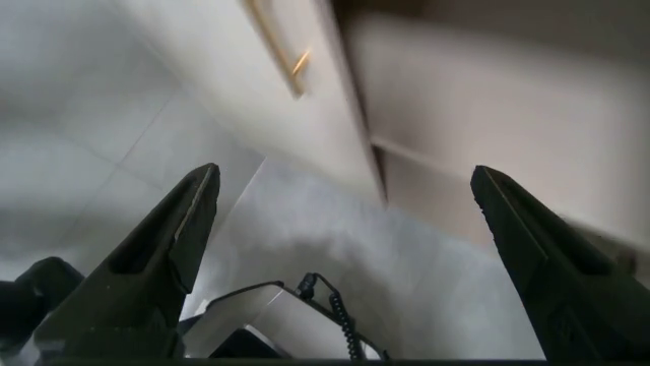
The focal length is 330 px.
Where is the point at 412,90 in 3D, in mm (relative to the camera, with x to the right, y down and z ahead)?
(134, -137, 501)

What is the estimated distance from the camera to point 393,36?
0.53 metres

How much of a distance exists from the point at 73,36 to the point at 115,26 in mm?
67

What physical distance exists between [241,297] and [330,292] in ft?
0.65

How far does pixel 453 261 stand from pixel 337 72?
590 millimetres

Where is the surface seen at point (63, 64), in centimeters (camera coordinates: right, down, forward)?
(-44.4, -20.1, 56.4)

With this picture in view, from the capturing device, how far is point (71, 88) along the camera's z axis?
0.59 metres

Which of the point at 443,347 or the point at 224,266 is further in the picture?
the point at 224,266

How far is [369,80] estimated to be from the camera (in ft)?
1.75

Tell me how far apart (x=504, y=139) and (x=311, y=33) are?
0.942 feet

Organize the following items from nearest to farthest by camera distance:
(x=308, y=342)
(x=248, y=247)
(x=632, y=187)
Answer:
(x=632, y=187) < (x=308, y=342) < (x=248, y=247)

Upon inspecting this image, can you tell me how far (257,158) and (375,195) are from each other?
16.37 inches

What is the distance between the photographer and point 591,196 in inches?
15.45

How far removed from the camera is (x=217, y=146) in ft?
2.92

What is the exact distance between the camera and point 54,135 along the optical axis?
61.4 centimetres

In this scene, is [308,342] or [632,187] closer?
[632,187]

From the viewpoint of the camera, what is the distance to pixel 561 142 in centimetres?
41.3

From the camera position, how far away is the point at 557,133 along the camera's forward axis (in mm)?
416

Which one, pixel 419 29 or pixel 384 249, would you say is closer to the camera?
pixel 419 29

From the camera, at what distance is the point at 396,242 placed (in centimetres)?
84.1

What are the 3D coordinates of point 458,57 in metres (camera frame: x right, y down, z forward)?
(0.197, -0.182, 0.484)

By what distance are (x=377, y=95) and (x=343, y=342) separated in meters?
0.48

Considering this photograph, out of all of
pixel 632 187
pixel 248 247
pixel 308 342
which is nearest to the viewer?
pixel 632 187
